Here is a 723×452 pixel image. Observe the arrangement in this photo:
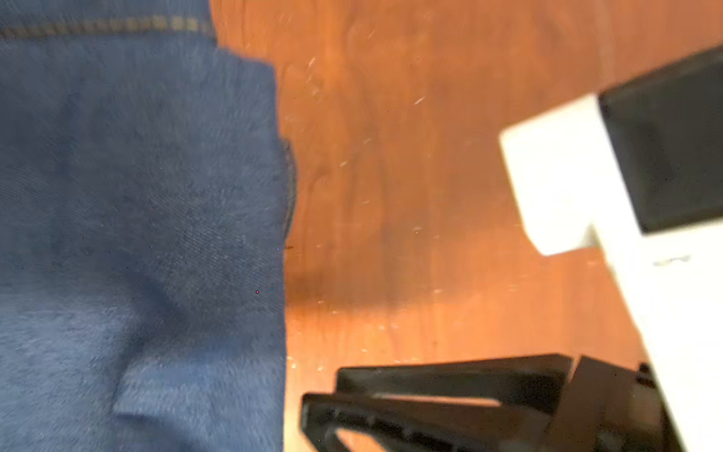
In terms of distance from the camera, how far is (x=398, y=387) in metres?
0.17

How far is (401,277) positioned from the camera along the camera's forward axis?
0.862 feet

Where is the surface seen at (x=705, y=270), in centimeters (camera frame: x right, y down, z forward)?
(7.3, 0.9, 12.5)

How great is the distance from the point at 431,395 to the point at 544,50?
226mm

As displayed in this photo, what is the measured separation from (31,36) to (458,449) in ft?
0.65

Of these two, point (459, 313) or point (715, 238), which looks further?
point (459, 313)

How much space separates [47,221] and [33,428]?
7.4 cm

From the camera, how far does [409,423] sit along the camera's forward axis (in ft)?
0.47

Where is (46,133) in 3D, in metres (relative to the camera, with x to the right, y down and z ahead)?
(-0.120, -0.034, 0.150)

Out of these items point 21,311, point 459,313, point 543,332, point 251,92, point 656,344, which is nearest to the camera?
point 656,344

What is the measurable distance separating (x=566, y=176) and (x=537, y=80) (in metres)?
0.20

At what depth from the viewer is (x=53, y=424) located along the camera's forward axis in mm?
148

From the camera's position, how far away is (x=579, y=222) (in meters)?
0.13

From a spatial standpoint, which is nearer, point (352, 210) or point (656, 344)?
point (656, 344)

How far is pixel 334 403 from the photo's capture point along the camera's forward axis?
0.502ft

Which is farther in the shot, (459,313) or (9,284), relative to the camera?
(459,313)

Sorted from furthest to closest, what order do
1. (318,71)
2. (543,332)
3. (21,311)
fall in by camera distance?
(543,332), (318,71), (21,311)

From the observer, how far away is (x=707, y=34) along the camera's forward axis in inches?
15.76

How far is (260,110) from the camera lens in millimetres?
201

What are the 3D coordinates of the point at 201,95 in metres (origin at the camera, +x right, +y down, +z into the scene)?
(-0.068, -0.052, 0.181)

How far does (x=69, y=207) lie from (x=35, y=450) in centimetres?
8.8

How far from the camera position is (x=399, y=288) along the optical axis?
0.26 m
